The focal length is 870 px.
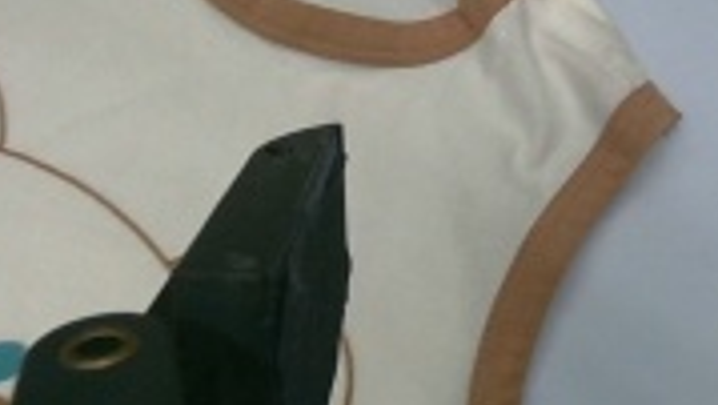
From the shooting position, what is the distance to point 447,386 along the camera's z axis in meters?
0.195

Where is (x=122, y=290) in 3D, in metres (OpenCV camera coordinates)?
(-0.052, 0.019, 0.203)

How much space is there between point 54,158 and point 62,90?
0.018 metres

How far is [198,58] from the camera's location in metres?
0.226

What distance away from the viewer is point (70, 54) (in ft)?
0.742

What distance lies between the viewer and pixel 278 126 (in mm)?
220

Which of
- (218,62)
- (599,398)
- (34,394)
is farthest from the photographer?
(218,62)

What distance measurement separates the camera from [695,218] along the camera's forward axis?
21.0 centimetres

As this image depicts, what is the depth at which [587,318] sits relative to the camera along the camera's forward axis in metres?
0.201

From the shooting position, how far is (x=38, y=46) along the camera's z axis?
8.94 inches

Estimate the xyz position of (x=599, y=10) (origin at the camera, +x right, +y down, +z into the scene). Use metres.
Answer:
(0.066, -0.053, 0.230)

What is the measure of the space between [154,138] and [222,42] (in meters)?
0.031

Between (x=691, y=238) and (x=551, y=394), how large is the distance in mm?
53

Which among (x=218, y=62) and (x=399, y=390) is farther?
(x=218, y=62)

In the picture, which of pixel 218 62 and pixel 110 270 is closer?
pixel 110 270

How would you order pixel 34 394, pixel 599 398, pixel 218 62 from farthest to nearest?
pixel 218 62 → pixel 599 398 → pixel 34 394

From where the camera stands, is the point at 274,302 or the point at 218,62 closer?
the point at 274,302

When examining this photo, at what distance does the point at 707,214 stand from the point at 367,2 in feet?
0.345

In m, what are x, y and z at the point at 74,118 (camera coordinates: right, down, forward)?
(-0.068, -0.021, 0.219)

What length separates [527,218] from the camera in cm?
21.0

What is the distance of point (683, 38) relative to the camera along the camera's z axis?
22.9 cm

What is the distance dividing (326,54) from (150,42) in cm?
4.5

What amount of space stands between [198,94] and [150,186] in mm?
27
